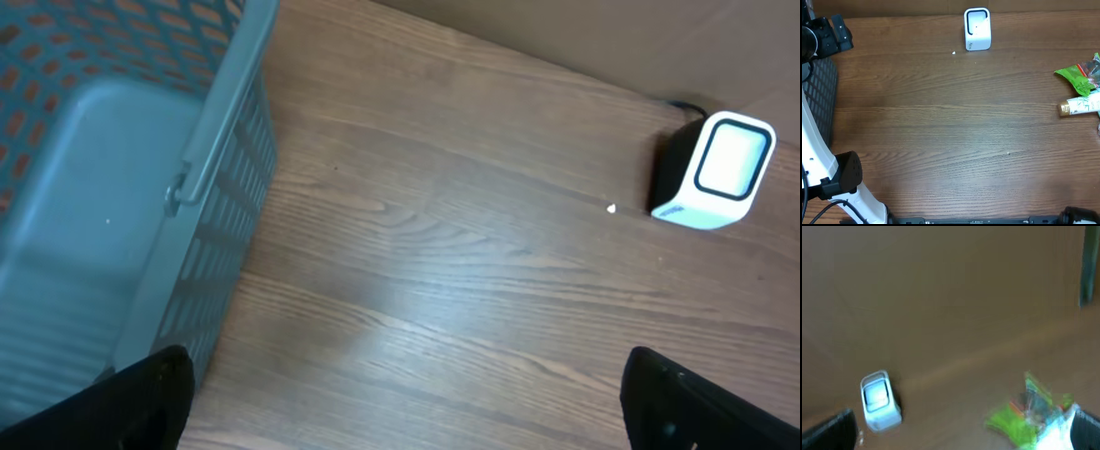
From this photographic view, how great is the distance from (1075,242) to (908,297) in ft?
1.619

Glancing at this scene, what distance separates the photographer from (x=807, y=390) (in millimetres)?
722

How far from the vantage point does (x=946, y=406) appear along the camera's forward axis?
0.638 m

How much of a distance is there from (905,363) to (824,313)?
0.275 meters

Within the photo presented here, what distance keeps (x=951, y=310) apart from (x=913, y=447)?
38.4 centimetres

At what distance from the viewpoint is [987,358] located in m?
0.721

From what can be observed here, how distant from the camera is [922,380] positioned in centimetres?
74.6

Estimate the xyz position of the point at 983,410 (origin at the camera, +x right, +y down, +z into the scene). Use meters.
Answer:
(0.087, 0.194, 0.590)

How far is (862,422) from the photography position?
0.700m

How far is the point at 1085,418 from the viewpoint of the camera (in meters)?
0.081

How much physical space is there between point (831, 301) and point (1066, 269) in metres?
0.661

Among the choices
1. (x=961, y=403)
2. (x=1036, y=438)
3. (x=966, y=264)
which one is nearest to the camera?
(x=1036, y=438)

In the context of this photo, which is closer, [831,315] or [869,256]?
[869,256]

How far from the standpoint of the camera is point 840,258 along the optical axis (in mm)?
512

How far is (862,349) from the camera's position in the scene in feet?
2.194

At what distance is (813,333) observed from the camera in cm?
60.7

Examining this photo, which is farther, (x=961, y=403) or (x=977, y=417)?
(x=961, y=403)

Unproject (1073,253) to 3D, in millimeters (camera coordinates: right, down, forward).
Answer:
(357, -245, 623)

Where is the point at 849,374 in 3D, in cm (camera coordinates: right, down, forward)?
(-32.0, 11.3, 71.5)

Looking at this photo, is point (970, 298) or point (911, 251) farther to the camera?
point (970, 298)

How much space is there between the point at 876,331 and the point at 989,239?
0.395 meters

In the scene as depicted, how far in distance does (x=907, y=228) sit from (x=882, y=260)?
9.2 centimetres

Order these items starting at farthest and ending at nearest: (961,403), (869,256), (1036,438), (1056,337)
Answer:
(1056,337) → (961,403) → (869,256) → (1036,438)
